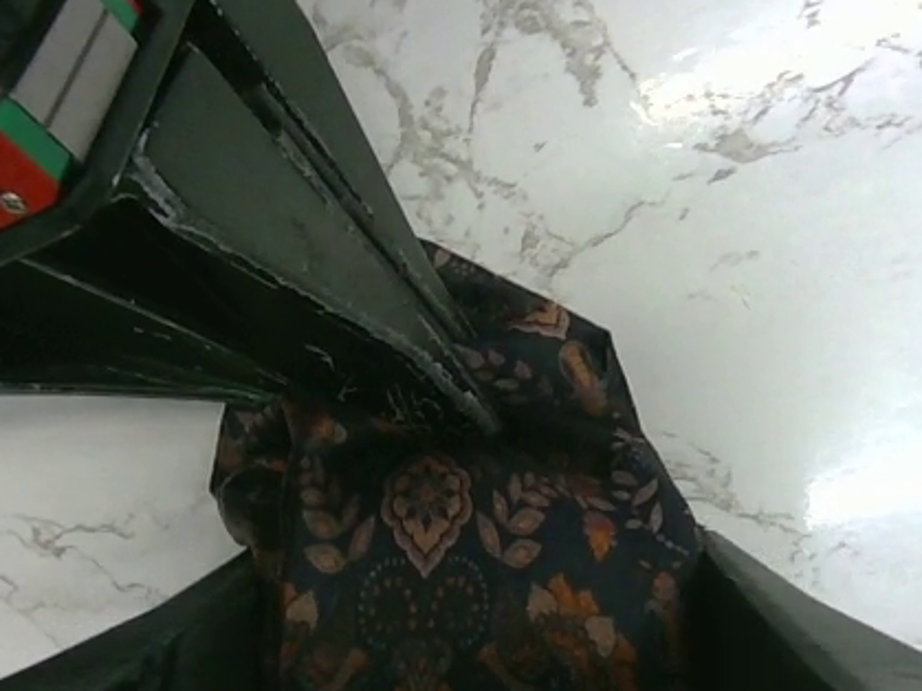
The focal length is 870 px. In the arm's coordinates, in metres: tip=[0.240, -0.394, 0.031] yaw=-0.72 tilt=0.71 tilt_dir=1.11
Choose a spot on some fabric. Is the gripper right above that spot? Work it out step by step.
Fabric: at (474, 623)
Where the gripper would land: (489, 553)
Offset right in the picture ≈ 0.005 m
Offset up in the picture ≈ 0.000 m
Picture right, in the arm's axes = (cos(yaw), sin(yaw)) = (cos(-0.72), sin(-0.72)) = (0.752, -0.659)
Picture up, in the arm's axes = (-sin(yaw), cos(yaw)) = (0.659, 0.752)
Move = offset right × picture right + offset up × picture up = 0.005 × (0.752, -0.659) + 0.000 × (0.659, 0.752) = (0.004, -0.003) m
Goal = tip + move = (0.240, -0.394) + (0.004, -0.003) = (0.244, -0.397) m
Distance to move = √(0.004² + (-0.003)²) = 0.005 m
Lined up (within 0.02 m)? 0.005 < 0.02, so yes
